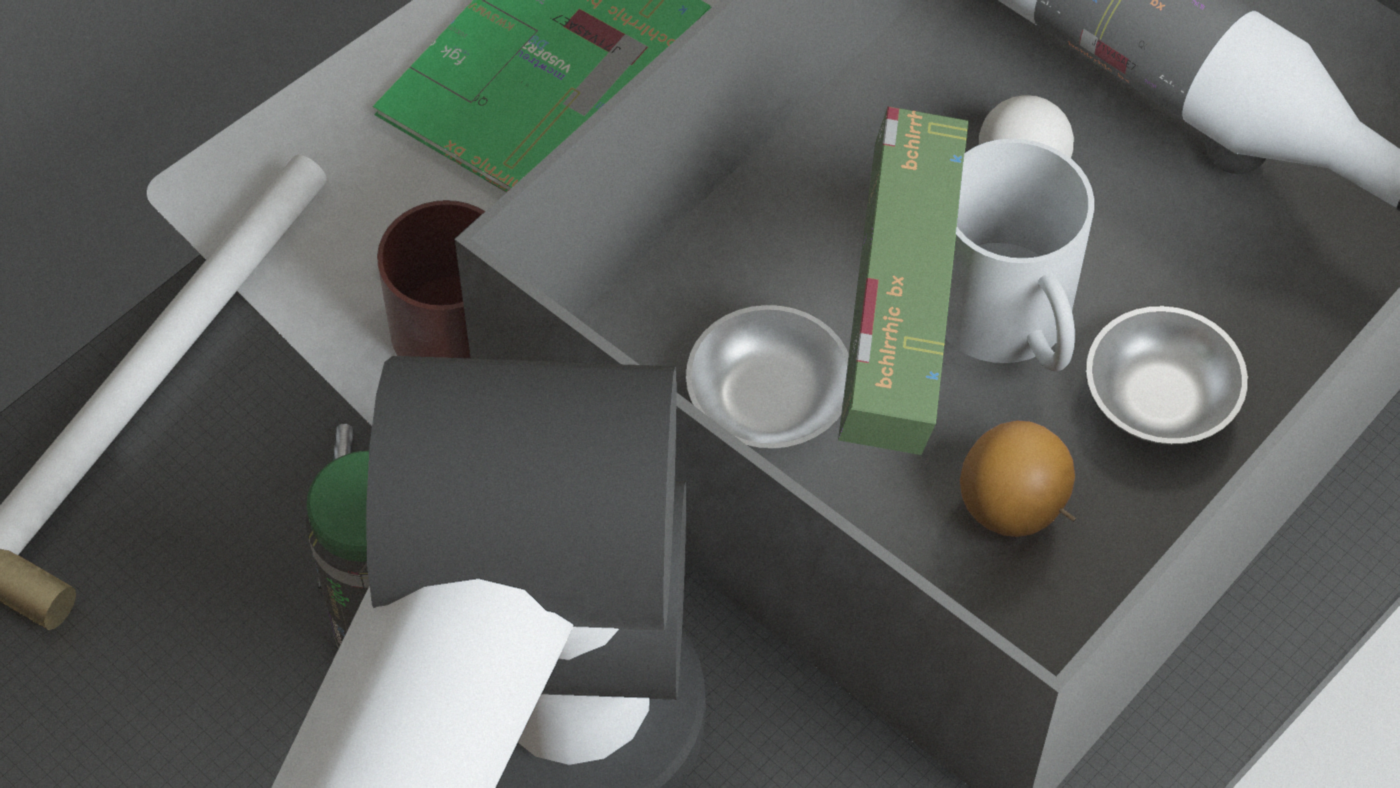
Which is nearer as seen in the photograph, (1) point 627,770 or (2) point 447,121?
(1) point 627,770

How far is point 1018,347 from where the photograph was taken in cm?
158.8

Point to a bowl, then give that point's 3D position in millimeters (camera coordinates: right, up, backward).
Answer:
(1166, 375), at (272, 11, -1592)

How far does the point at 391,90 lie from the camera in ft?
5.56

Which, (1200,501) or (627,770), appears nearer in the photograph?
(627,770)

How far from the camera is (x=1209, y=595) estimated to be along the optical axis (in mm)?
1493

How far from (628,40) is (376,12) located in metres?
0.48

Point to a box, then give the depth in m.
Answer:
(904, 282), 1.459 m

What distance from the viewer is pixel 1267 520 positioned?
1498mm

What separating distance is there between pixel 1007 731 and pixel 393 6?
39.05 inches

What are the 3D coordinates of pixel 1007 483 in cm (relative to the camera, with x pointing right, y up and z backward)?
(16.8, -4.9, -149.3)

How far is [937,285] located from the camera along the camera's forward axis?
1461mm

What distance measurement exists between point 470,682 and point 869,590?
35.4 centimetres

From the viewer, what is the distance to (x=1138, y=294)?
1.63 meters

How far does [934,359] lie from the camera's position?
1441 millimetres

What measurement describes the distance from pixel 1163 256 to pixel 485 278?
1.431 feet

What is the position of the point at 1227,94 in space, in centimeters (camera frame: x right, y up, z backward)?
(30.5, 17.3, -157.9)

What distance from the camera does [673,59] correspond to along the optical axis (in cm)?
151.1
